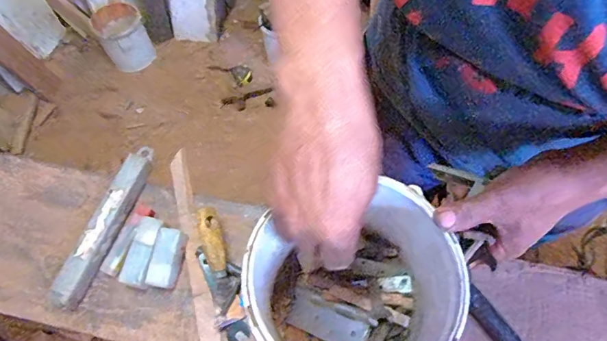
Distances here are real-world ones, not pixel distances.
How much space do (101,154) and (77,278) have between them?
98.3cm

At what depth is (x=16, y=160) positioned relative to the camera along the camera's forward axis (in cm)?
63.1

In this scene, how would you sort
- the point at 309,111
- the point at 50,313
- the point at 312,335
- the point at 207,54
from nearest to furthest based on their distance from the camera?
1. the point at 309,111
2. the point at 312,335
3. the point at 50,313
4. the point at 207,54

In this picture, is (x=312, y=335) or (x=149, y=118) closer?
(x=312, y=335)

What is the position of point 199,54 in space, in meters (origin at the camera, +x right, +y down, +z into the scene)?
(-0.398, -0.445, 1.652)

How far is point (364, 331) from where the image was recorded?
444 mm

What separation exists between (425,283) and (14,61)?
169.0 centimetres

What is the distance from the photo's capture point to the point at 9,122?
1493 mm

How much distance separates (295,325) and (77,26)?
1682 millimetres

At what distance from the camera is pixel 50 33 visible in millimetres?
1652

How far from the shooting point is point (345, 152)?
0.913 feet

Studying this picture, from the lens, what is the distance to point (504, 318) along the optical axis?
0.524 metres

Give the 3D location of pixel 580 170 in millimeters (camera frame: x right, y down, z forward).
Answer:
(222, 0, 346)

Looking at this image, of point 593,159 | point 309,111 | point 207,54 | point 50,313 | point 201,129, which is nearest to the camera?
point 309,111

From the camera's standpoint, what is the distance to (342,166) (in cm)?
27.9

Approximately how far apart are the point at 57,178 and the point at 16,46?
125.3 centimetres

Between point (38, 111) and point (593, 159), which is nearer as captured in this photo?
point (593, 159)

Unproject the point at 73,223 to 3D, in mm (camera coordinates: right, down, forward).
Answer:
(-306, 71, 573)

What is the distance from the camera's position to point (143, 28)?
1.593 m

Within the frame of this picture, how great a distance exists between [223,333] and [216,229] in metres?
0.123

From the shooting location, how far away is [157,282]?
0.512 meters

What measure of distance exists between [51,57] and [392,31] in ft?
5.410

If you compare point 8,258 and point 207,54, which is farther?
point 207,54
